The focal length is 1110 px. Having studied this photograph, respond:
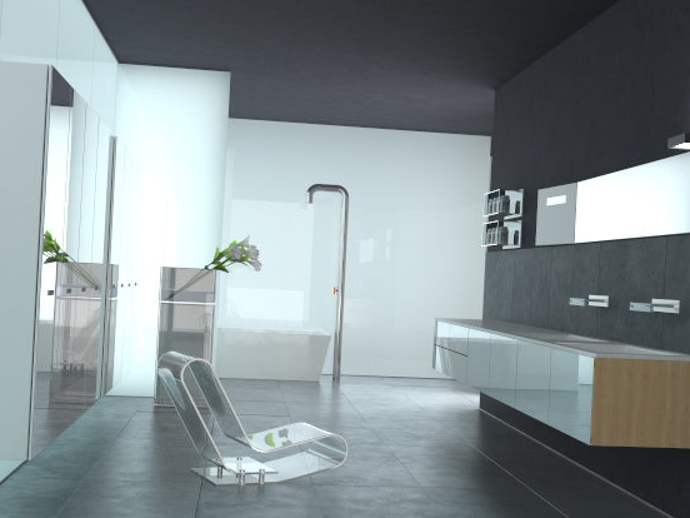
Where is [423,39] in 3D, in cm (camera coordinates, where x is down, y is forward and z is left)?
(-210, 1062, -75)

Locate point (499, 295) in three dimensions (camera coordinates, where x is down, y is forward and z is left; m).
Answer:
(0.41, 12.29, -1.72)

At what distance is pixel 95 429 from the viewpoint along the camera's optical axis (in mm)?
10026

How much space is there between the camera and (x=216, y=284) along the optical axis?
1282 centimetres

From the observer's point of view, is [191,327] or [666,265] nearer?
[666,265]

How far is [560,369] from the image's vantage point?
7.30m

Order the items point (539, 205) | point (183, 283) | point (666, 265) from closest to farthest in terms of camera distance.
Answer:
point (666, 265)
point (539, 205)
point (183, 283)

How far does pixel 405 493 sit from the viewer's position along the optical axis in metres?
7.62

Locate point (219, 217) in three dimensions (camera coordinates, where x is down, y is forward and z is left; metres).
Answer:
(-0.48, 12.83, 1.44)

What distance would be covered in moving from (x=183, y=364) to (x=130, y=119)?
584 cm

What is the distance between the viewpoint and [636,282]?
7.99m

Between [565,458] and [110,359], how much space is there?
161 inches

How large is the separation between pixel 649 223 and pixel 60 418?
4.22 m

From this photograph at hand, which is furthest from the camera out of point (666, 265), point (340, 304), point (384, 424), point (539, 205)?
point (340, 304)

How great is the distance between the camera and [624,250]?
8296mm

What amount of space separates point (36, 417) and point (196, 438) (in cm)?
180

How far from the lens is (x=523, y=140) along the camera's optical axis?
11.7m

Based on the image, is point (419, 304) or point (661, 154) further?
point (419, 304)

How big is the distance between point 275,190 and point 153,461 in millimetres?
8620

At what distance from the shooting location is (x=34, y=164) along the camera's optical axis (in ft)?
20.7

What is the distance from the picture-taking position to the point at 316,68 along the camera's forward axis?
12410 mm

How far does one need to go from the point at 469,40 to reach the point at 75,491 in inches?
223

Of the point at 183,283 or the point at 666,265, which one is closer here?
the point at 666,265
